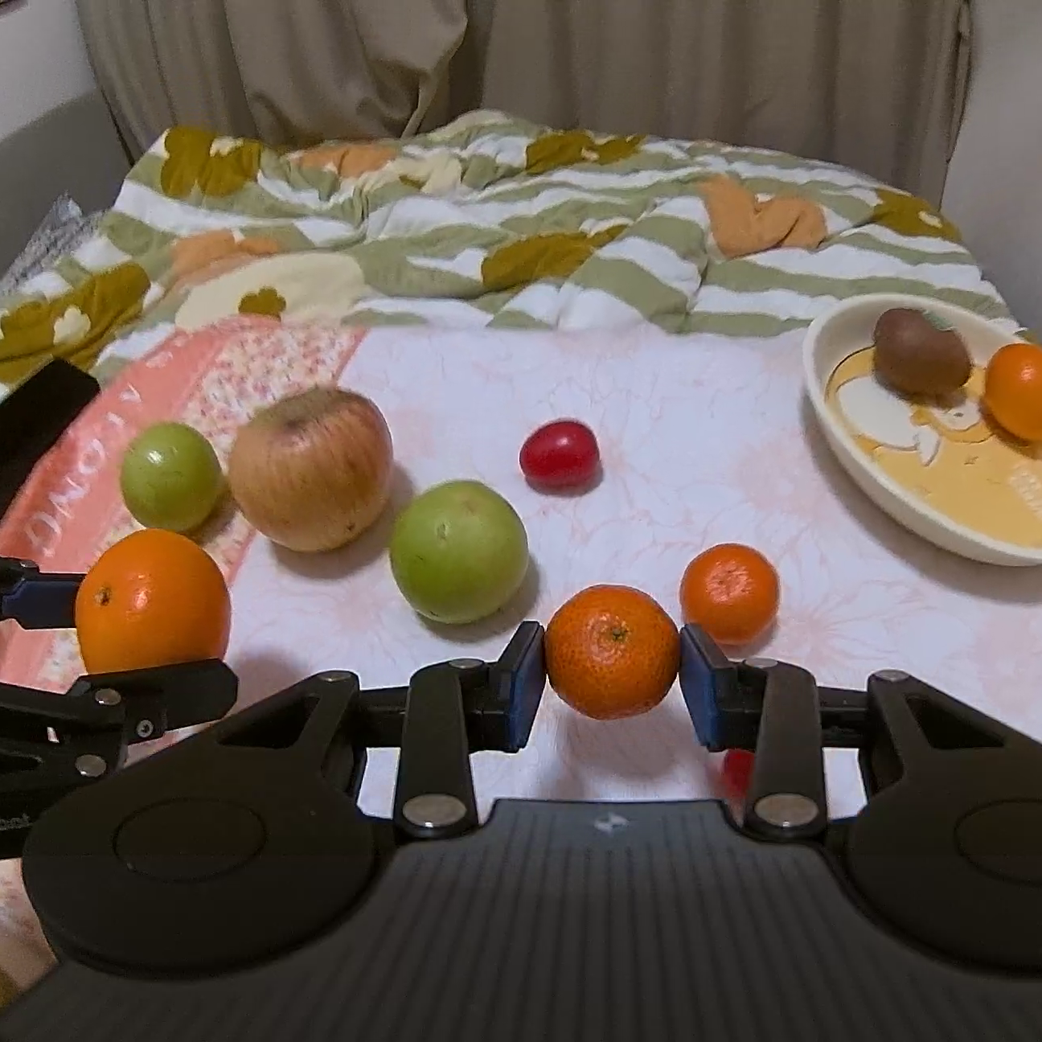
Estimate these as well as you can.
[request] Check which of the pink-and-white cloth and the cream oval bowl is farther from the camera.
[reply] the pink-and-white cloth
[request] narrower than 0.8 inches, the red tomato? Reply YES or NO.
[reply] NO
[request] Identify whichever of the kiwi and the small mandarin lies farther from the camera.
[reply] the kiwi
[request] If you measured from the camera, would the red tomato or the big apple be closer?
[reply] the big apple
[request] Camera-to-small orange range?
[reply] roughly 10.5 inches
